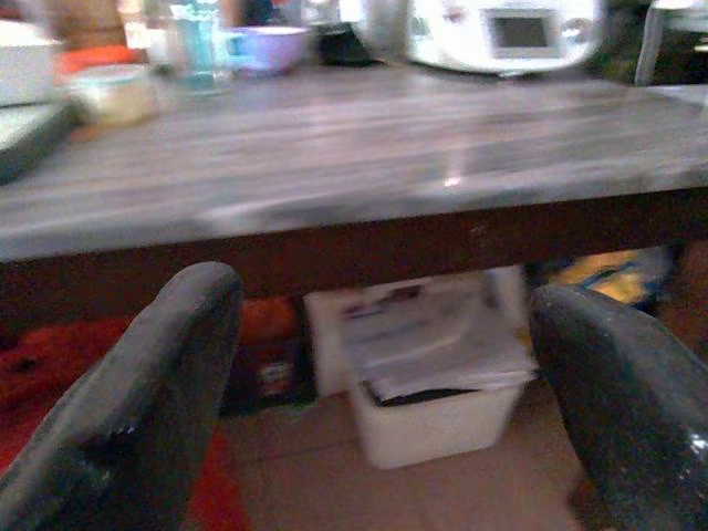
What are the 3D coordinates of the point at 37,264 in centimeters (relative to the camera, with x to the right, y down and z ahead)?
(-18.8, 0.0, 26.3)

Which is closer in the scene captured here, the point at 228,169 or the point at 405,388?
the point at 228,169

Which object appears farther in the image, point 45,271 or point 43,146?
point 43,146

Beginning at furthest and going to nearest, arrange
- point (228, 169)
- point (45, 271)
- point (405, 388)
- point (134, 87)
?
point (405, 388), point (134, 87), point (228, 169), point (45, 271)

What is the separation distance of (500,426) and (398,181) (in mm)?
739

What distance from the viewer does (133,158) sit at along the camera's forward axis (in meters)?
0.366

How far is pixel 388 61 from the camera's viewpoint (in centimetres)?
73.2

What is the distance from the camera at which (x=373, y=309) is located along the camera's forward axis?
91.0cm

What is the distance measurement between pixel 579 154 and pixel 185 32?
458mm

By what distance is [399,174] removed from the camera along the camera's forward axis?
32.4 centimetres

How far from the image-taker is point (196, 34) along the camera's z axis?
0.520 m

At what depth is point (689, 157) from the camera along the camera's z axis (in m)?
0.337

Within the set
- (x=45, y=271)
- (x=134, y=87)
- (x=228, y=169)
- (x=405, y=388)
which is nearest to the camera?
(x=45, y=271)

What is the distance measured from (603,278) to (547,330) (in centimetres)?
89.8

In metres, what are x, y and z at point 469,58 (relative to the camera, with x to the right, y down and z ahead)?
(0.168, -0.309, 0.672)

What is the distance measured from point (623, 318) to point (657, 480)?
0.025 m

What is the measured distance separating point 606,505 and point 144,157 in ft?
1.268

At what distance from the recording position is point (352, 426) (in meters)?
0.997

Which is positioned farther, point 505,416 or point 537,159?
point 505,416

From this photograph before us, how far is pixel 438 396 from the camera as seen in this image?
2.576ft

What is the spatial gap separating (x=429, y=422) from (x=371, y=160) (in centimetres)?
63.6

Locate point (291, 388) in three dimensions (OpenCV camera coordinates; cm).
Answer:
(-15.4, 29.1, 105.2)

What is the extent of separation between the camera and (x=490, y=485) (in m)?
0.872
